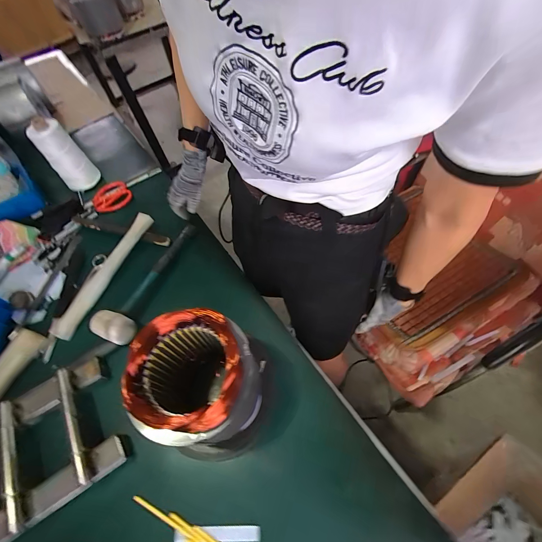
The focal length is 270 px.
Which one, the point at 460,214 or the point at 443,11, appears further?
the point at 460,214

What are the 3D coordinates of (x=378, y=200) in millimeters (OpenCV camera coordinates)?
(145, -94, 364)

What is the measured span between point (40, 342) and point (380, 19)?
0.66 meters

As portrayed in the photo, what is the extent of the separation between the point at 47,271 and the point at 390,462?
0.74 metres

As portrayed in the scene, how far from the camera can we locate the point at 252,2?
173 millimetres

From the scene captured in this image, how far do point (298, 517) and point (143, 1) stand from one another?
1.90 meters

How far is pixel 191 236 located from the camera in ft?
1.98

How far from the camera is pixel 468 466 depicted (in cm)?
64.6

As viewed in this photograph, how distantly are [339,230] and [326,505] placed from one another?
38.1 cm

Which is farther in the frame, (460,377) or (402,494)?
(460,377)

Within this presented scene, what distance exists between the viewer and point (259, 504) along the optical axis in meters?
0.38

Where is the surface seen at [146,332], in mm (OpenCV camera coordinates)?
(-150, 75, 327)

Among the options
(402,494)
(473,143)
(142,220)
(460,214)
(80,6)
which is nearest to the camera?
(473,143)

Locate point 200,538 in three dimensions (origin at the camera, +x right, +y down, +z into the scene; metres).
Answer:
(-0.093, 0.354, 0.358)

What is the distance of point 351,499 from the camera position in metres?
0.37

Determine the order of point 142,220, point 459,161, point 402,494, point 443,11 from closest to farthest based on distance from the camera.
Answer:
point 443,11 → point 459,161 → point 402,494 → point 142,220

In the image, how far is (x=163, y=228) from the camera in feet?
2.44

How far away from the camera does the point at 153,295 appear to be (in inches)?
20.95

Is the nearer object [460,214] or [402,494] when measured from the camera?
[460,214]

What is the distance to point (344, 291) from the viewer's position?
459mm

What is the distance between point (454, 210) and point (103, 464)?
22.85 inches

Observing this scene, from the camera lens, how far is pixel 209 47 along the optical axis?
0.719 ft

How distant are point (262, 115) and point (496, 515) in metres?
1.11
